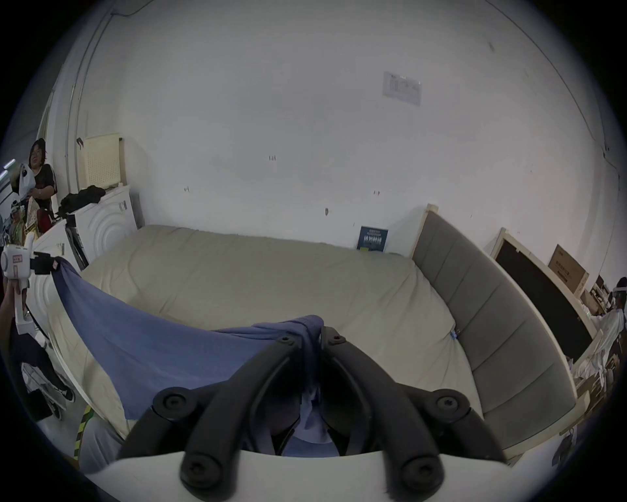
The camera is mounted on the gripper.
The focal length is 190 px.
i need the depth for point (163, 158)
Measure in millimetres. 934 mm
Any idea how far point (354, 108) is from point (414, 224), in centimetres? 77.6 cm
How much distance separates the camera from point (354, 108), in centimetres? 77.2 cm
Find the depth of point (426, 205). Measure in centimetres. 98.9 cm
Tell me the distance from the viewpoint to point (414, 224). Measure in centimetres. 105.9 cm
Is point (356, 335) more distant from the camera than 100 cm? no
